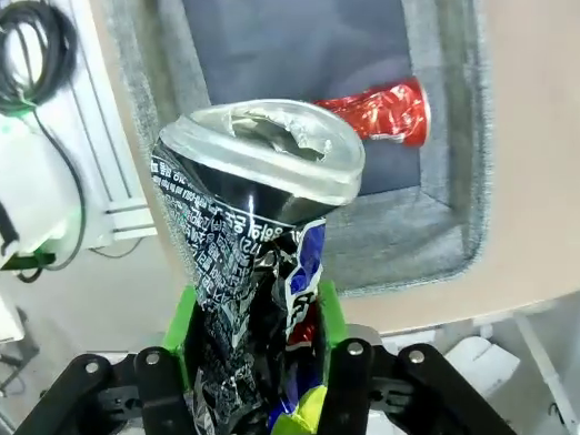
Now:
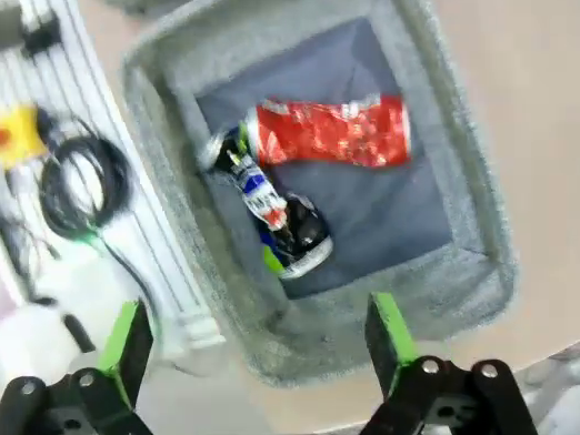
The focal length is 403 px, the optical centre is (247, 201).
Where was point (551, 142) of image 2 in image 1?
[535, 117]
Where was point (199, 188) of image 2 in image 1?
[162, 76]
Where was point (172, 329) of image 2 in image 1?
[98, 216]
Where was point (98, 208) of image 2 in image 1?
[35, 80]
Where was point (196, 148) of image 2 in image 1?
[166, 31]
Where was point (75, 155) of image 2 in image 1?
[20, 23]
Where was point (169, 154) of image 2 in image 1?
[139, 36]
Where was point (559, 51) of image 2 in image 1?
[567, 36]
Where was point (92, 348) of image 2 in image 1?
[15, 237]
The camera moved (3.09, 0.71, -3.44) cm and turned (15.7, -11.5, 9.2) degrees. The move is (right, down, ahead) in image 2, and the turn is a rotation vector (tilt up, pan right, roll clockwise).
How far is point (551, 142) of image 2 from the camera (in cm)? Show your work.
Same point in image 1: (535, 117)
Lens distortion: too large to triangulate
Depth by eye ≈ 28.5 cm
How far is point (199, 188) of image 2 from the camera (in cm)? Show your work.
Same point in image 1: (162, 76)
Lens distortion: too large to triangulate
Depth by eye ≈ 34.1 cm
